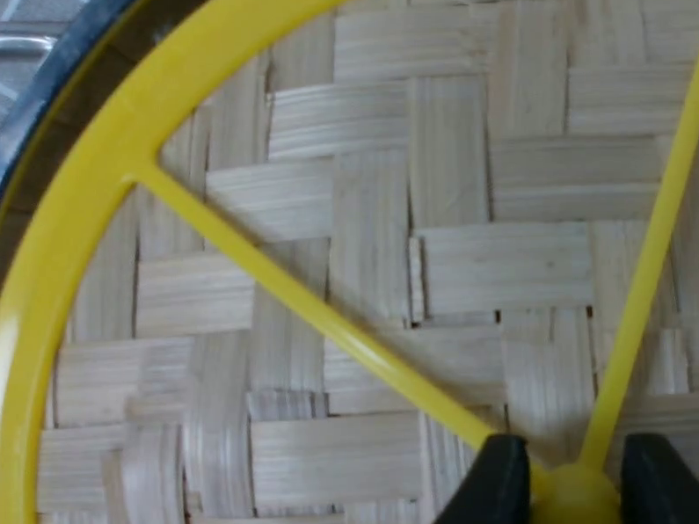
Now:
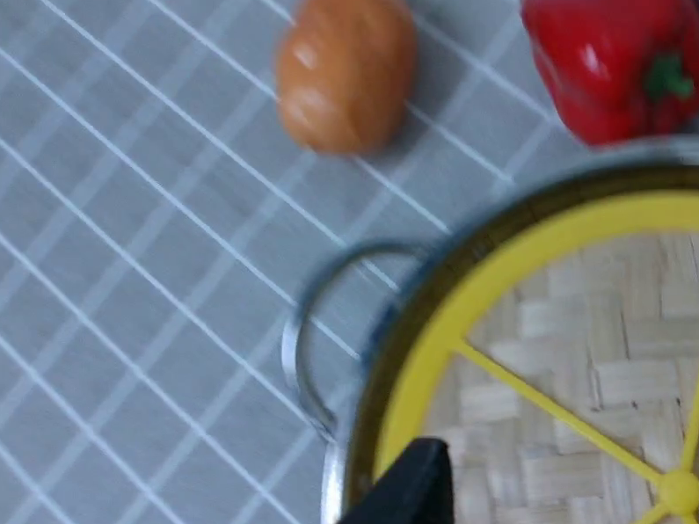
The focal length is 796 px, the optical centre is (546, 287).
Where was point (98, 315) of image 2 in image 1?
out of view
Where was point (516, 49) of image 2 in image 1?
out of view
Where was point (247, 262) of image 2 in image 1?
out of view
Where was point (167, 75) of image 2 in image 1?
out of view
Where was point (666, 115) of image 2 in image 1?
out of view
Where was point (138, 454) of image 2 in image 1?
out of view
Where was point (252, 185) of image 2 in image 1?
out of view
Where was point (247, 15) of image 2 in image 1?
out of view
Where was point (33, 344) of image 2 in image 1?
out of view
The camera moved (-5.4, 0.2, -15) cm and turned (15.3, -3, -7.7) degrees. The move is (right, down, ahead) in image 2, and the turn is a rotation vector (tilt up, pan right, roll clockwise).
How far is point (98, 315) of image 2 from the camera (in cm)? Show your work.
In image 1: out of view, so can't triangulate
Depth by eye: about 50.5 cm
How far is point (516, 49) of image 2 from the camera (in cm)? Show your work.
In image 1: out of view, so can't triangulate
Depth by eye: about 48.7 cm
